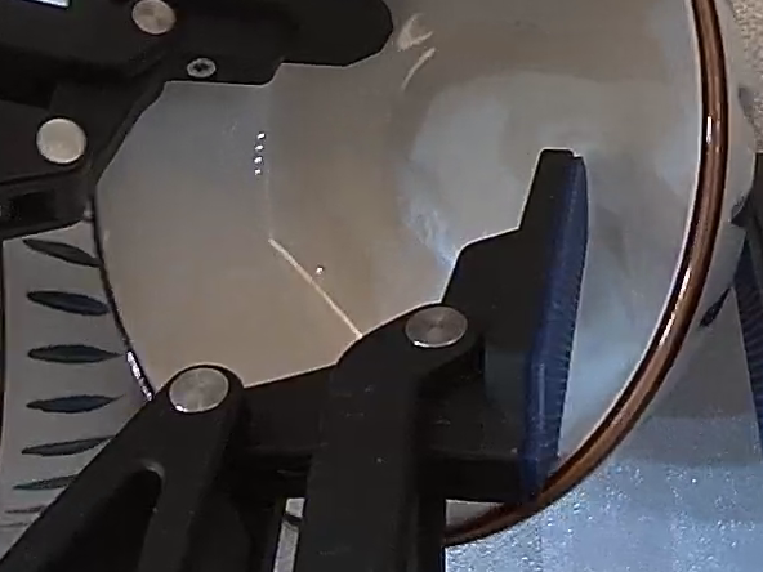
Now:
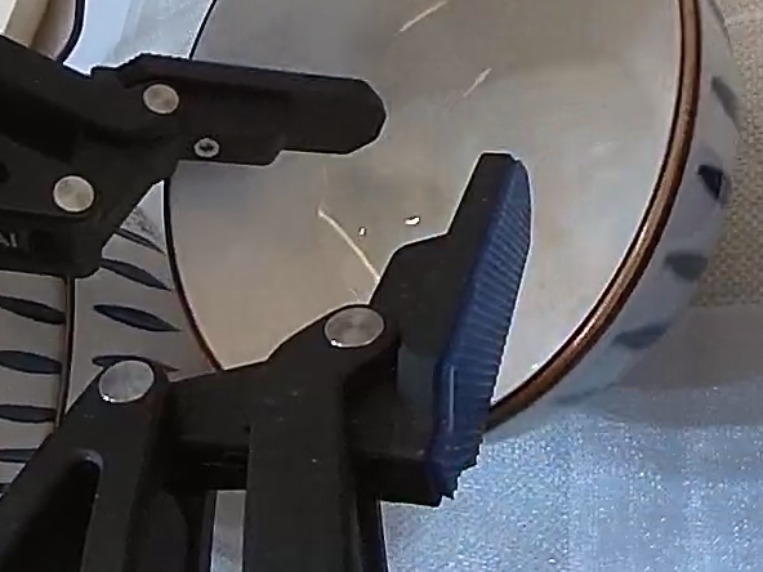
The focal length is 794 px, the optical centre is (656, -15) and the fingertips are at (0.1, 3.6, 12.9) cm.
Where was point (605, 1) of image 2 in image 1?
out of view
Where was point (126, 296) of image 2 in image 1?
[64, 281]
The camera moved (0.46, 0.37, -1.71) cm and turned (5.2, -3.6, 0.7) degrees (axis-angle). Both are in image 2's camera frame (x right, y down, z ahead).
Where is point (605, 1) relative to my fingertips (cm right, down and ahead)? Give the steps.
Match in image 1: out of view, so can't triangulate
Depth by eye ~ 14.1 cm
Right of the camera = (x - centre x) * depth / focal length = (605 - 656) * 14.1 / 794 = -0.9 cm
Down from the camera = (y - centre y) * depth / focal length = (1 - (-15)) * 14.1 / 794 = 0.3 cm
Offset = (right, down, depth) - fingertips = (-0.9, 0.3, 14.1) - (0.1, 3.6, 12.9) = (-1.0, -3.3, 1.2) cm
Would the fingertips close on that exact spot? no
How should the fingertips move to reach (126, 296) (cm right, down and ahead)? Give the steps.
Match in image 1: (64, 281)
Lens distortion: large, but it has little effect on this depth
Without the rotation = (64, 281) rotated by (-5.2, 3.6, -0.7) degrees = (122, 358)
Parallax in y = 358 - 296 = 62 px
Pixels from centre = 358 - (-15) = 373 px
Depth = (focal length * move down - pixels from centre * move ahead) / parallax = (794 * 0.37 - 373 * (-1.71)) / 62 = (293.78 - (-637.83)) / 62 = 931.61 / 62 = 15.0 cm
Right of the camera ~ -12.9 cm
Down from the camera ~ 7.6 cm
Offset = (right, down, depth) - fingertips = (-12.9, 7.6, 15.0) - (0.1, 3.6, 12.9) = (-13.0, 4.0, 2.1) cm
Would the fingertips close on that exact spot? no
